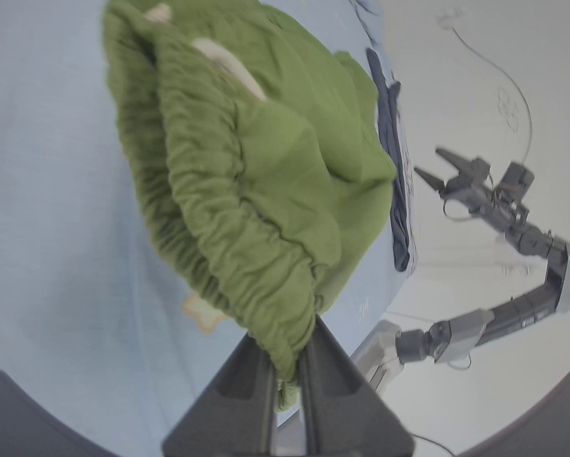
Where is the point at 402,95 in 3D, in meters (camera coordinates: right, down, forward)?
(0.618, -0.679, 0.871)

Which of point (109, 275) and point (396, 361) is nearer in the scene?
point (109, 275)

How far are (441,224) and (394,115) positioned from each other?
50.4 cm

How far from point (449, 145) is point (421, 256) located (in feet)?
1.702

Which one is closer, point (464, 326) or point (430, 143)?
point (464, 326)

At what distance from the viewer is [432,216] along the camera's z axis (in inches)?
31.71

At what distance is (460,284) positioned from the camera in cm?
71.8

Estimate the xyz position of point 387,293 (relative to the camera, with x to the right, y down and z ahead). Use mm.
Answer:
(266, 172, 505)

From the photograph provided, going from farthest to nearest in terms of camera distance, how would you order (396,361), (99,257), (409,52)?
(409,52), (396,361), (99,257)

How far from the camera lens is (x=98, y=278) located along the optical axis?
0.079m

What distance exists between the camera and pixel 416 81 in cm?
81.6

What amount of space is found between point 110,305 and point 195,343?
0.185ft

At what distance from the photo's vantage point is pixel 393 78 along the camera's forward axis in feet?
2.888

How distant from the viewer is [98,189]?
79 mm

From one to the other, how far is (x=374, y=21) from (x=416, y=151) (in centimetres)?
60.4

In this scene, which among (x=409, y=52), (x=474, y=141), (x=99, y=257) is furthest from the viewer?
(x=409, y=52)

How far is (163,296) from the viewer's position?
0.344ft

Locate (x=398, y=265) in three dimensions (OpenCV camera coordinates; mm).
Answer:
(327, 111, 564)

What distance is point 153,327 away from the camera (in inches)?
3.90

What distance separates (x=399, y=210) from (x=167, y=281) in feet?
1.984

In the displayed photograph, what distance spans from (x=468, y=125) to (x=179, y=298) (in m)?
1.156

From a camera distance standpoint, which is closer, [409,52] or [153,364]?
[153,364]

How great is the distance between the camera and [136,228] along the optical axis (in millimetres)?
95
